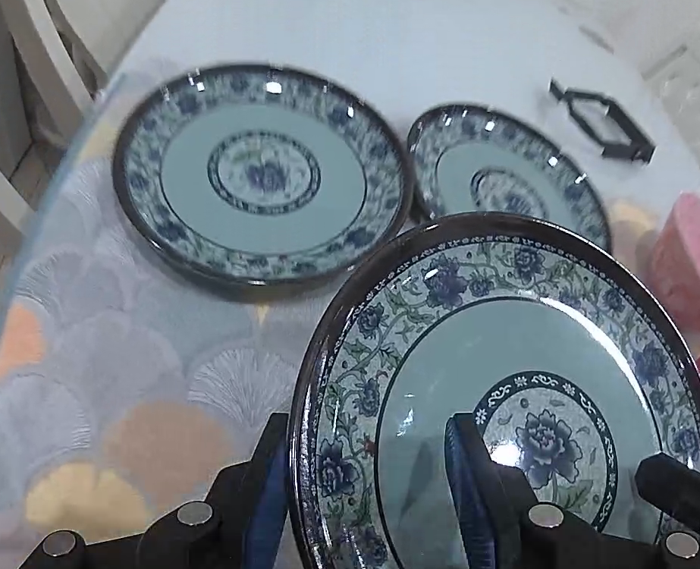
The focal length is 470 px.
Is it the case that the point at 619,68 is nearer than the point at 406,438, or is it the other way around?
the point at 406,438

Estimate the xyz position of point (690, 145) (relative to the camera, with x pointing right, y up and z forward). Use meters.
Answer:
(0.630, 0.270, 0.672)

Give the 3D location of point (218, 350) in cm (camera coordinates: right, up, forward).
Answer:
(-6.1, -3.0, 20.8)

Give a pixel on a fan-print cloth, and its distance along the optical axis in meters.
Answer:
(111, 347), 0.191 meters

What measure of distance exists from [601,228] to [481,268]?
23.1 centimetres

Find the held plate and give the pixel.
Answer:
[497,347]

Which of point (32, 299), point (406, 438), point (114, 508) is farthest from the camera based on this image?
point (32, 299)

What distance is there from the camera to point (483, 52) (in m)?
0.488

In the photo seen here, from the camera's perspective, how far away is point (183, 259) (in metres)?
0.213

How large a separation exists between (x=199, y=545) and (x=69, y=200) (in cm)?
21.6

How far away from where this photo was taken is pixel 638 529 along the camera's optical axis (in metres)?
0.129

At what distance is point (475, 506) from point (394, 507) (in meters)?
0.041

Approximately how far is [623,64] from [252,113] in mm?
799

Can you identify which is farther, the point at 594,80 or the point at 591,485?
the point at 594,80

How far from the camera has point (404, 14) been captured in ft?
1.588

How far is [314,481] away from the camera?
0.337ft

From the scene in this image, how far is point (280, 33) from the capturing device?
382mm

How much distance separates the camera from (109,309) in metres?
0.199

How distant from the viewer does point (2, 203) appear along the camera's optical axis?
292 mm
